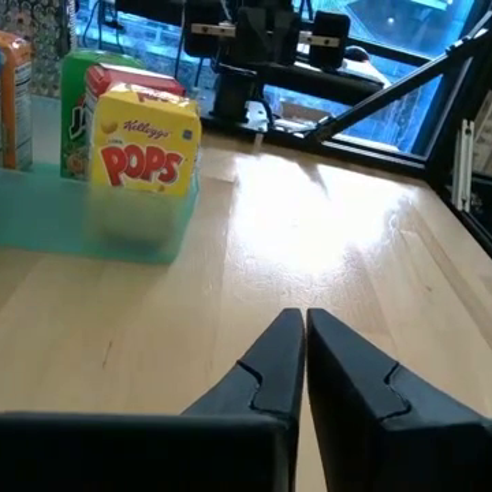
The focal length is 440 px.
For the yellow carton near (144, 122), the width is 7.6 centimetres.
The yellow carton near (144, 122) is at a depth of 31.8 centimetres.
